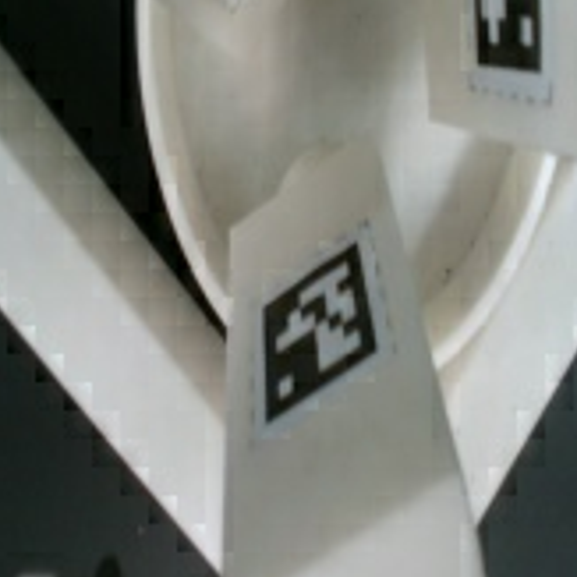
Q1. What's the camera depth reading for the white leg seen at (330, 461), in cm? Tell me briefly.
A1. Around 8.1 cm.

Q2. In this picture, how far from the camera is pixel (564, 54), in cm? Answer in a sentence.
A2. It's about 8.2 cm away.

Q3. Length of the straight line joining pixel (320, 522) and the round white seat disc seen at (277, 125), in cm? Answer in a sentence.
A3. They're about 8.7 cm apart.

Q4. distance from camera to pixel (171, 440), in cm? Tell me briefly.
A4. Somewhere near 14.4 cm.

